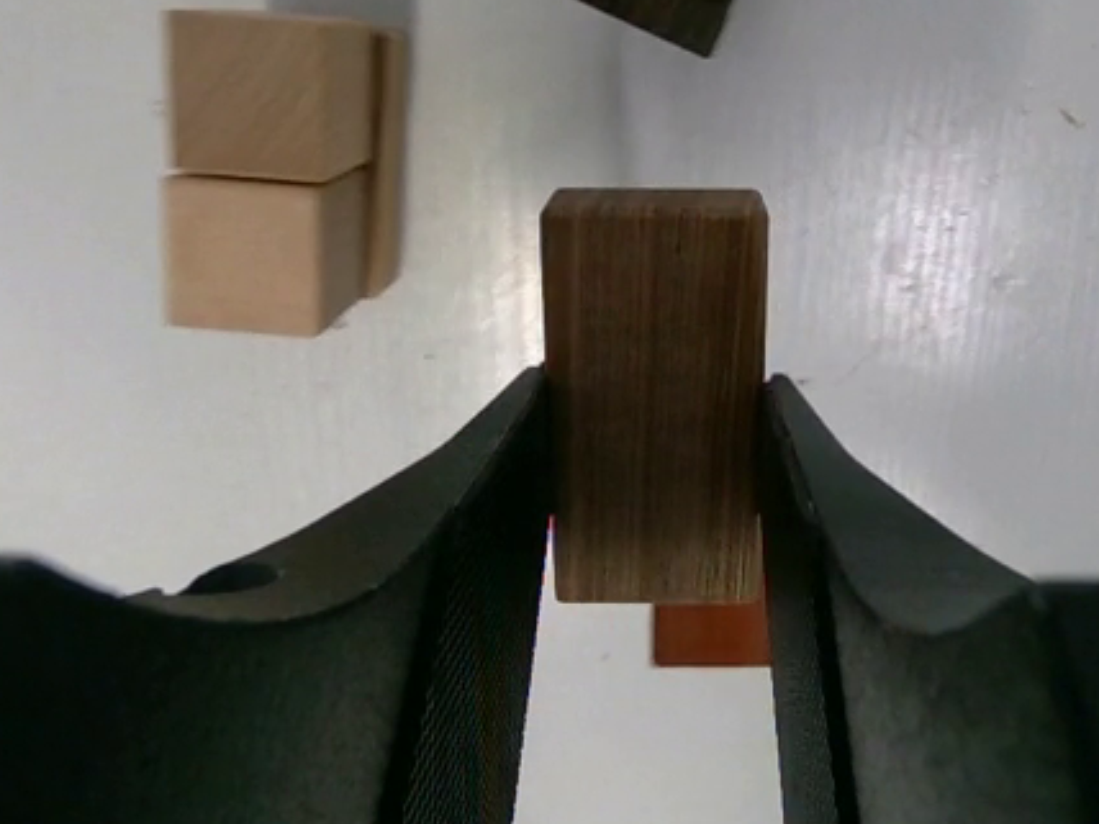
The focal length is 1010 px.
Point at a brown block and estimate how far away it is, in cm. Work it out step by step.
Location: (653, 273)
Edges: (654, 191), (654, 601)
Apparent span = 601 − 191 = 410 px
True span ≈ 5.8 cm
Distance = focal length × true span ÷ apparent span = 1010 × 5.8 ÷ 410 = 14.3 cm
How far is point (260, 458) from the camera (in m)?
0.25
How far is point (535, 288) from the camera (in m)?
0.24
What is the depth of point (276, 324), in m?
0.20
